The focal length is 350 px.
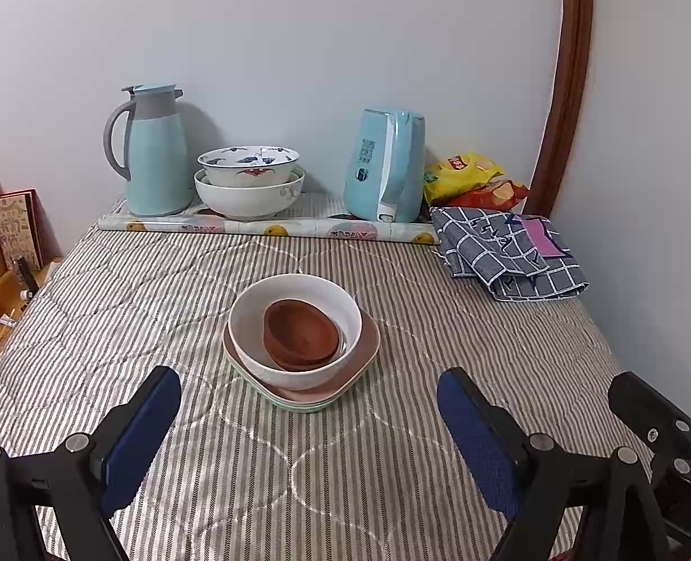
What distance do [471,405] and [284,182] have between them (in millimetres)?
522

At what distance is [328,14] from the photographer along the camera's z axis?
50.0 centimetres

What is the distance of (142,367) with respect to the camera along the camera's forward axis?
1.033ft

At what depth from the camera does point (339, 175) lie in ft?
2.296

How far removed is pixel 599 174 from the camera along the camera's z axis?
1.858 ft

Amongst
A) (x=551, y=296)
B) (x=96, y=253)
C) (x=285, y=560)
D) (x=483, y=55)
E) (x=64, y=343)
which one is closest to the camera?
(x=285, y=560)

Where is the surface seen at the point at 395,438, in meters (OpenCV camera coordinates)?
(0.049, 0.148, 0.299)

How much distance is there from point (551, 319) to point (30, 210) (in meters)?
1.122

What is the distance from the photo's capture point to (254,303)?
327mm

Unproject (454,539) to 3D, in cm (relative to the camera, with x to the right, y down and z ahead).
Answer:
(9.9, 21.8, 22.1)

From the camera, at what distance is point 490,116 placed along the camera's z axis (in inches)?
25.71

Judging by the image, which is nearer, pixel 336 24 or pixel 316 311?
pixel 316 311

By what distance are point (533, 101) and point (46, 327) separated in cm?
100.5

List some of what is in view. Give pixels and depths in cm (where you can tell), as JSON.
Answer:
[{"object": "blue kettle", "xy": [385, 167]}, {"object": "blue jug", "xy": [152, 150], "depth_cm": 48.4}, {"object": "brown bowl", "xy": [301, 333], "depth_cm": 31.8}, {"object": "striped table", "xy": [259, 492], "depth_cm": 24.0}, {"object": "folded checked cloth", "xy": [506, 254]}, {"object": "white bowl", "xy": [259, 301], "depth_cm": 33.1}]

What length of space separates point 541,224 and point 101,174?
3.035 feet

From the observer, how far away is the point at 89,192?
620 mm

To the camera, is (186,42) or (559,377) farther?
(186,42)

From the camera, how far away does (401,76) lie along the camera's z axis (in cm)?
59.0
